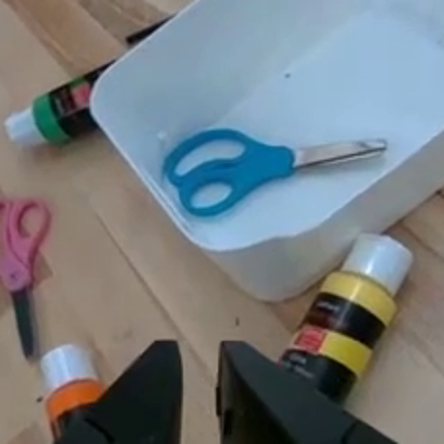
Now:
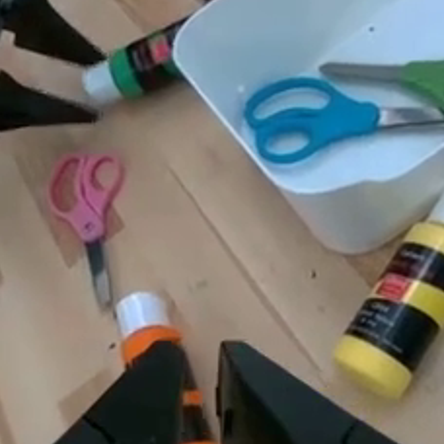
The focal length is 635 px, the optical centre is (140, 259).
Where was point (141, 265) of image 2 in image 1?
[67, 316]
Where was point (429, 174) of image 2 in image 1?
[342, 223]
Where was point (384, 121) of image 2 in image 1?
[300, 162]
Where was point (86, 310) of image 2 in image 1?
[13, 363]
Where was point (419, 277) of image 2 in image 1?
[335, 328]
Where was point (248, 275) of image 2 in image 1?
[173, 324]
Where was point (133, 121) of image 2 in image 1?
[58, 167]
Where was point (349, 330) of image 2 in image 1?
hidden
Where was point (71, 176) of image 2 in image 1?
out of view
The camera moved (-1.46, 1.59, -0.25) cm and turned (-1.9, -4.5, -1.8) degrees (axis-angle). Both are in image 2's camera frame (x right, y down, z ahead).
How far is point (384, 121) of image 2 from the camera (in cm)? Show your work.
In image 1: (300, 162)
Lens distortion: small
Without the rotation = (300, 162) rotated by (1.9, 4.5, 1.8) degrees = (359, 144)
Parallax in x = 359 - 384 = -25 px
Pixels from centre = 359 - 140 = 219 px
Depth = (focal length * move right - pixels from centre * move ahead) / parallax = (635 * (-1.46) - 219 * (-0.25)) / (-25) = (-927.1 - (-54.75)) / (-25) = -872.35 / (-25) = 34.9 cm
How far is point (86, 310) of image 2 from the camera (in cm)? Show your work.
In image 1: (13, 363)
Lens distortion: small
Without the rotation = (13, 363) rotated by (1.9, 4.5, 1.8) degrees = (62, 337)
Parallax in y = 337 - 310 = 27 px
Pixels from centre = 337 - 259 = 78 px
Depth = (focal length * move down - pixels from centre * move ahead) / parallax = (635 * 1.59 - 78 * (-0.25)) / 27 = (1009.65 - (-19.5)) / 27 = 1029.15 / 27 = 38.1 cm
